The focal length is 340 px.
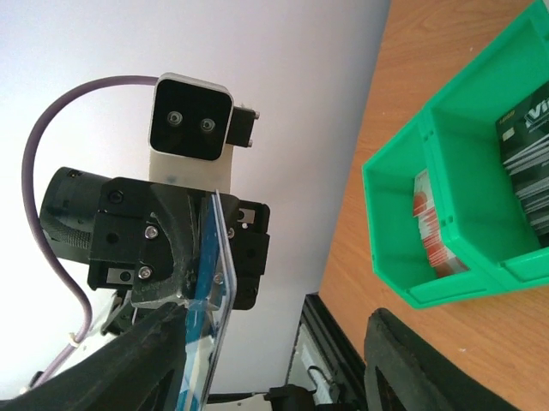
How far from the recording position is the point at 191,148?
19.3 cm

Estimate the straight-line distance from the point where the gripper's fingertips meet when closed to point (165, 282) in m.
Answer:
0.065

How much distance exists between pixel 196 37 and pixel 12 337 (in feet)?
2.237

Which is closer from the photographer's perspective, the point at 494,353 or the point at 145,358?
the point at 145,358

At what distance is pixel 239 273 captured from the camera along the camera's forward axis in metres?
0.210

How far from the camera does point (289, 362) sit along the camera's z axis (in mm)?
825

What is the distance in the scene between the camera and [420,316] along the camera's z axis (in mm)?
404

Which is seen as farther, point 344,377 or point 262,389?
point 262,389

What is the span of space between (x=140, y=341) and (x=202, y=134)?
14.3cm

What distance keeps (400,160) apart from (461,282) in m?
0.159

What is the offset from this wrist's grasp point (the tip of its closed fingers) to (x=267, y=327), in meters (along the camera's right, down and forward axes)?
(-0.018, 0.256, 0.687)

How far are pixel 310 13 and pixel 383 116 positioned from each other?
0.247 metres

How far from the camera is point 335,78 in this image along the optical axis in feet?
2.147

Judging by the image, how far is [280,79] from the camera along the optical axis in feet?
2.080

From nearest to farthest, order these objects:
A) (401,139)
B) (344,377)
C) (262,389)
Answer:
(401,139), (344,377), (262,389)

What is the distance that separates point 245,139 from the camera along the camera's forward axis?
0.207 meters

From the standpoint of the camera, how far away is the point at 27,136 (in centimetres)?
56.9

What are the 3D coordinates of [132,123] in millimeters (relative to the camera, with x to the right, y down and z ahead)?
(-254, -144, 599)

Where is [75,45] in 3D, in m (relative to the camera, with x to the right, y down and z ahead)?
(-0.329, -0.262, 0.548)

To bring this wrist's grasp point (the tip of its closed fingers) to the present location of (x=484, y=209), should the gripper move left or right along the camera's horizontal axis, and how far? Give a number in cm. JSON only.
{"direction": "right", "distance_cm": 17.5}

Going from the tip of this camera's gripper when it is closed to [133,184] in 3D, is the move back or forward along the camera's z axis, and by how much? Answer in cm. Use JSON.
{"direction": "forward", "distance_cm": 8.7}

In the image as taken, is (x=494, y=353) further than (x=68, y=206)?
Yes

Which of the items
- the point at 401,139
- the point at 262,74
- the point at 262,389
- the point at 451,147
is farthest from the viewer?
the point at 262,389

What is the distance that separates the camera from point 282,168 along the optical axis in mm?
683

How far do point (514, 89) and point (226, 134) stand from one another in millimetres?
261

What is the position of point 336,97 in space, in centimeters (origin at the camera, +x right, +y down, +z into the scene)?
(12.4, -21.2, 66.5)

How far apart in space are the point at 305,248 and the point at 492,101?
0.498m
